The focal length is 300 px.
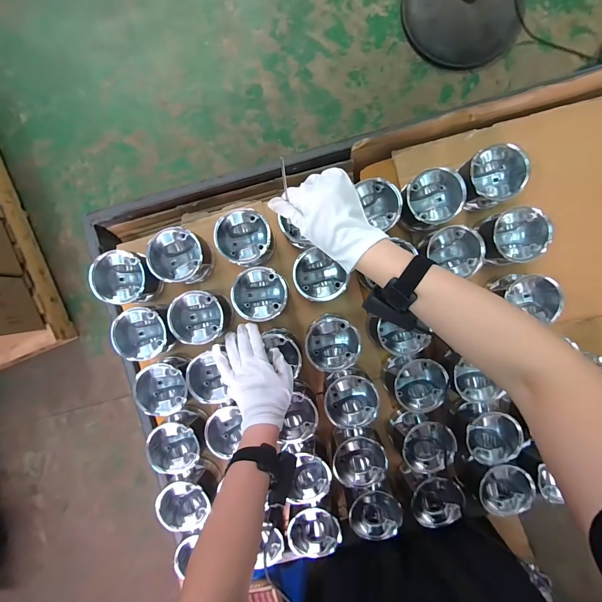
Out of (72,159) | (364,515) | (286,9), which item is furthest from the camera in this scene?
(72,159)

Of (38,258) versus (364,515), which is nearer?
(364,515)

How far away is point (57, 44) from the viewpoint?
3.985ft

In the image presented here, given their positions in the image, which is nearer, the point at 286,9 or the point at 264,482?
the point at 264,482

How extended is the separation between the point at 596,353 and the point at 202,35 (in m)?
1.608

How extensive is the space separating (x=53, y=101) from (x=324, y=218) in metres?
1.566

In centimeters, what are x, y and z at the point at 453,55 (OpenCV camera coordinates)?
(59.2, -95.3, 116.8)

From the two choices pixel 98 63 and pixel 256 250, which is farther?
pixel 98 63

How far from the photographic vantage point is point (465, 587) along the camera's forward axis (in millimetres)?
420

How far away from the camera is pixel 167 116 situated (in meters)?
1.202

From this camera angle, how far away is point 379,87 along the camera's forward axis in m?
1.194

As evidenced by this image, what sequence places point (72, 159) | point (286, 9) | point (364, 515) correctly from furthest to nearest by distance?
1. point (72, 159)
2. point (286, 9)
3. point (364, 515)

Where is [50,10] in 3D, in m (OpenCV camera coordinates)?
(-0.994, -1.148, 1.189)

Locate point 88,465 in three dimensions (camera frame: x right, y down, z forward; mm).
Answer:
(-924, 716, 1303)

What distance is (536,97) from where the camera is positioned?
54.7 cm

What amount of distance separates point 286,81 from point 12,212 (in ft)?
4.008

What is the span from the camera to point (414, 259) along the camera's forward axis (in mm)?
340

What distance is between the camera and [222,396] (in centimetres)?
51.7

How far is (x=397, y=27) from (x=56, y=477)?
2.314 meters

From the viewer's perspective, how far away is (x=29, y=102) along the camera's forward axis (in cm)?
124.5

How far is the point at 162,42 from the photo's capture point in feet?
3.926

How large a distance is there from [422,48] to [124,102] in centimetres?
124.1

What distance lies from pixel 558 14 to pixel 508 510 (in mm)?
1649
